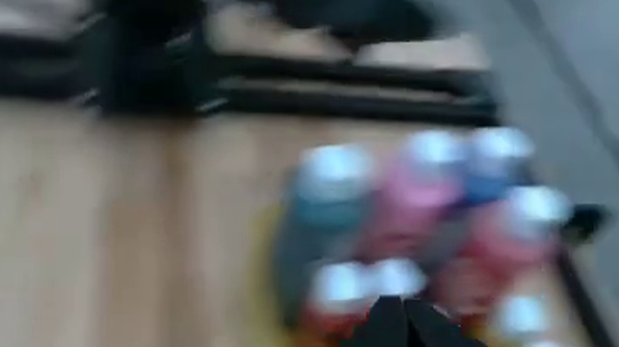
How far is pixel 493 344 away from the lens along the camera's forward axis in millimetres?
345

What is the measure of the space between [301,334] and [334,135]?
0.813ft

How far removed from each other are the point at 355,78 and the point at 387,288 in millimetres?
325

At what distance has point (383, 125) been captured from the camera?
0.59 meters

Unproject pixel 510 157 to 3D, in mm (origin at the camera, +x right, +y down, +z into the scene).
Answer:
(129, -10, 347)

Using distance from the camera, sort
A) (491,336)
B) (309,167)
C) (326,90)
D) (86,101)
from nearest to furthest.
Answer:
(309,167) → (491,336) → (86,101) → (326,90)

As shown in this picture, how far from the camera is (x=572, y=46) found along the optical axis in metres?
2.64

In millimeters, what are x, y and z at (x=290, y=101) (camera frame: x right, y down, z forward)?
(-17, -71, 563)

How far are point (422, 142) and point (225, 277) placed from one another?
7.57 inches

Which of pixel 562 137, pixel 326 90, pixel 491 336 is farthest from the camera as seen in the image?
pixel 562 137

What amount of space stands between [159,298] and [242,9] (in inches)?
14.77

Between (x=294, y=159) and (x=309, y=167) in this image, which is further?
(x=294, y=159)

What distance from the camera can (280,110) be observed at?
22.16 inches

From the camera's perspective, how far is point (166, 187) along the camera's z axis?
1.549 feet

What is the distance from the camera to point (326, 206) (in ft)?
1.01

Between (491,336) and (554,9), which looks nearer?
(491,336)

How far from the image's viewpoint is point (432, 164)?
0.33 meters

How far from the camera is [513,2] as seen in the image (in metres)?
2.80

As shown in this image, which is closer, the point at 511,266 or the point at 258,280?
the point at 511,266

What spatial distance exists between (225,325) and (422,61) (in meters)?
0.40

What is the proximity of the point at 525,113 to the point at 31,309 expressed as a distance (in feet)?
6.98

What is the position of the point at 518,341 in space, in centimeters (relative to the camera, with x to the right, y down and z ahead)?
(13.3, 10.6, 33.1)

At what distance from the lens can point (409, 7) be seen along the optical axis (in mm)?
285
